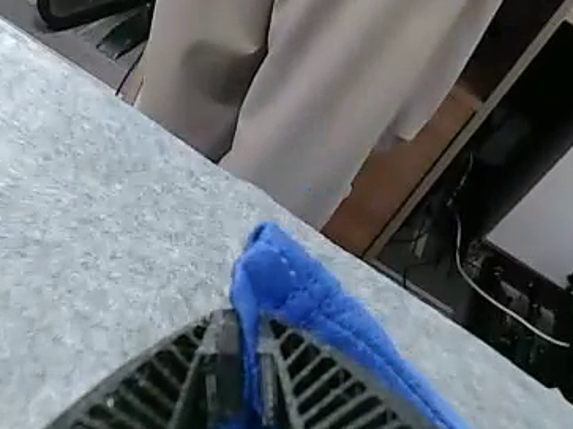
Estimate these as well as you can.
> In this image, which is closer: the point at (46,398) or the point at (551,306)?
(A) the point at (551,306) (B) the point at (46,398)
B
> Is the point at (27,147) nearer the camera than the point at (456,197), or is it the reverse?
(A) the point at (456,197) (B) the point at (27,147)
B
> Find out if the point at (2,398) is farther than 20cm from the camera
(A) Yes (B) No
A
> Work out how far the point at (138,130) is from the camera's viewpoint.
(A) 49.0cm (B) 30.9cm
A
